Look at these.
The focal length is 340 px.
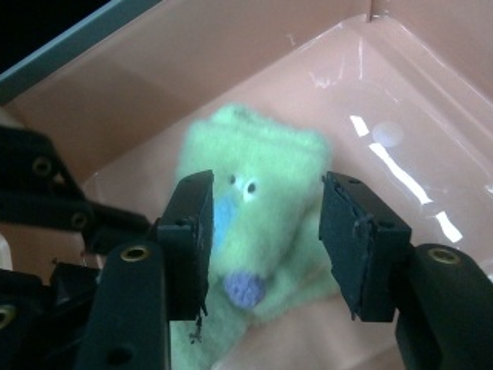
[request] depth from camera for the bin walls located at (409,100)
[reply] around 18.9 centimetres
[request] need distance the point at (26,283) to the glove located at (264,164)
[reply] around 9.9 centimetres
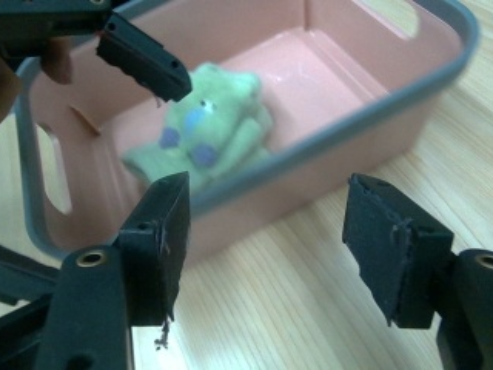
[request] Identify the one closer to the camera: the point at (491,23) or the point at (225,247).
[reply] the point at (225,247)
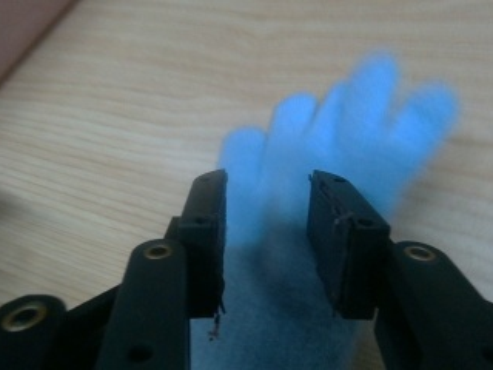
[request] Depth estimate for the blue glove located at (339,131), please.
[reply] around 12.8 centimetres
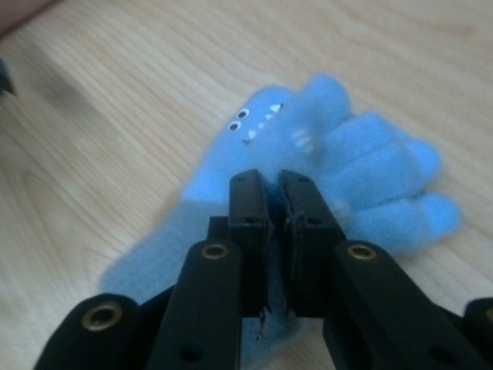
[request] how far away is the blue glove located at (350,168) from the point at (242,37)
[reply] around 12.7 centimetres
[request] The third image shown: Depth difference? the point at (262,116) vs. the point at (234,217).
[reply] around 4.4 centimetres
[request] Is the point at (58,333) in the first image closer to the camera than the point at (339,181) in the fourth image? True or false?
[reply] true
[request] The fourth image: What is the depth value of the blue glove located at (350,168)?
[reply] around 10.6 centimetres
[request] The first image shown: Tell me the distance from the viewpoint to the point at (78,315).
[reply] around 6.4 centimetres
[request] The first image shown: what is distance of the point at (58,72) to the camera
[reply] around 16.5 centimetres
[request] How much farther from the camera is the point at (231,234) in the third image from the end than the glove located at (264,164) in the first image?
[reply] 8.0 centimetres
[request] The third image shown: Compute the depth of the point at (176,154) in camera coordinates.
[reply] around 16.0 centimetres
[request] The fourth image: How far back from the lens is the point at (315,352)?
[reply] around 12.0 centimetres
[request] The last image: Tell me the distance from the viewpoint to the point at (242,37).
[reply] around 19.7 centimetres
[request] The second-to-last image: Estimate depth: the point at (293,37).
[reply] around 18.4 centimetres
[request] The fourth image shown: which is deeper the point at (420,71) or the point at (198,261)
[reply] the point at (420,71)
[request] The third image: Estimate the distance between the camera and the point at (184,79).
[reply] around 18.5 centimetres
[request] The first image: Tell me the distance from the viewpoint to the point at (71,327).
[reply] around 6.3 centimetres
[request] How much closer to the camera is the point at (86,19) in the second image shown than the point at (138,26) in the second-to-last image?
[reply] 9.3 centimetres
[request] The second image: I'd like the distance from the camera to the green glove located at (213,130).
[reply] around 23.0 centimetres
